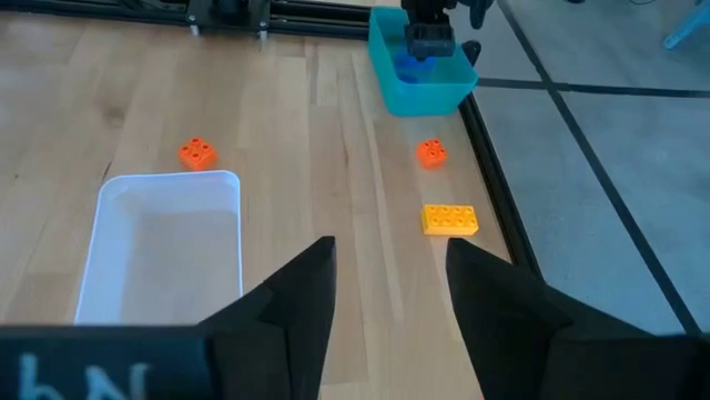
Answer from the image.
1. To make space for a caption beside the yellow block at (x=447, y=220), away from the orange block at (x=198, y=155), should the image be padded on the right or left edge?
Right.
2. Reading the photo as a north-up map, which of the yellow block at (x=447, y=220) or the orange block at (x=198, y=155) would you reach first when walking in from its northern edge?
The orange block.
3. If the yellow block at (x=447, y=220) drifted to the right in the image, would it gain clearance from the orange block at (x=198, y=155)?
Yes.
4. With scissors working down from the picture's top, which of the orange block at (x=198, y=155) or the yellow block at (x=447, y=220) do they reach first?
The orange block.
